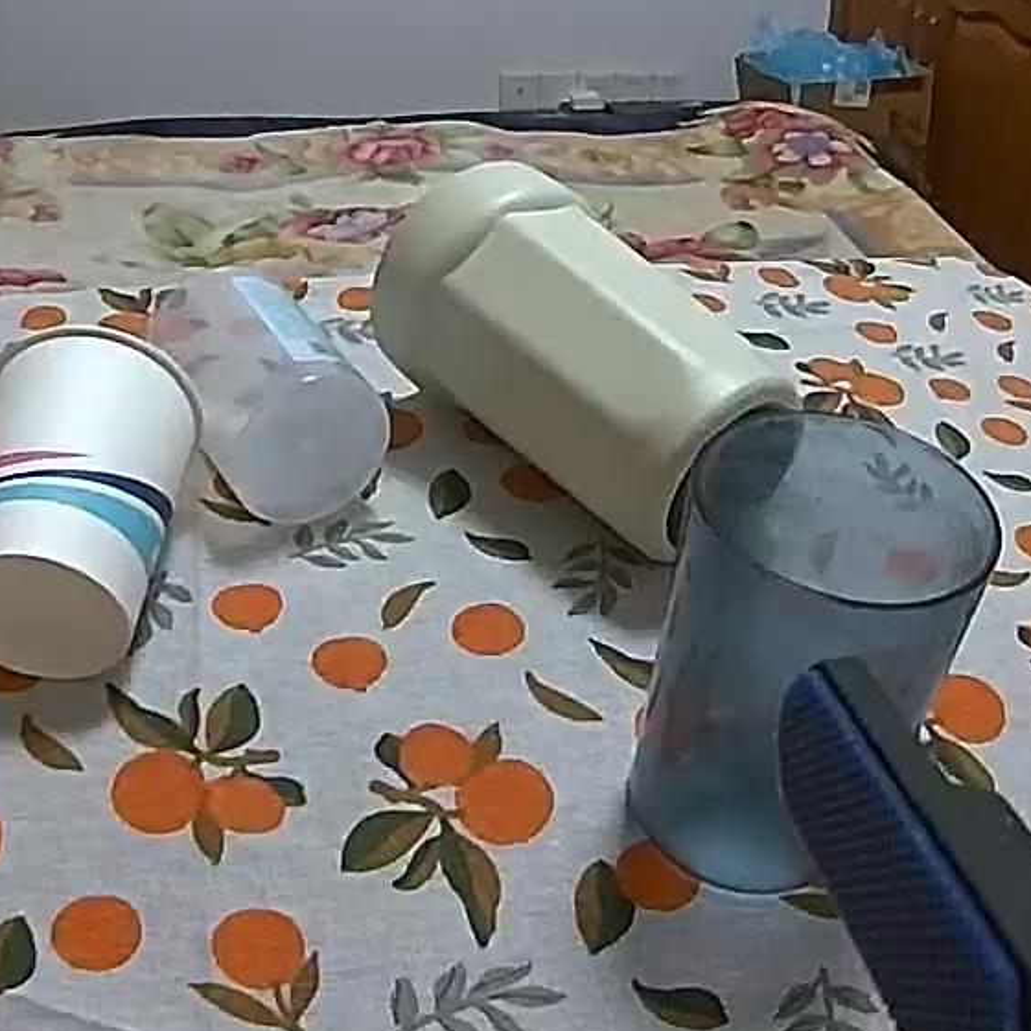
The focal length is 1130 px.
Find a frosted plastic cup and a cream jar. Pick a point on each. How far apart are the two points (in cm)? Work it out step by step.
Frosted plastic cup: at (284, 394), depth ~ 34.0 cm
Cream jar: at (579, 356), depth ~ 33.2 cm
Gap in the image plane ~ 8.8 cm
Depth gap = 34.0 - 33.2 = 0.8 cm
Total distance = sqrt(gap in the image plane**2 + depth gap**2) = sqrt(8.8**2 + 0.8**2) = 8.8 cm
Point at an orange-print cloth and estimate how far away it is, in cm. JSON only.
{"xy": [323, 984], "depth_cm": 21.7}
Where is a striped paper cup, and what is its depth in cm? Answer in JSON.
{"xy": [72, 496], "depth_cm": 28.4}
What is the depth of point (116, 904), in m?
0.232
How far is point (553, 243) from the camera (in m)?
0.358
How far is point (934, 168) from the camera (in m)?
1.967
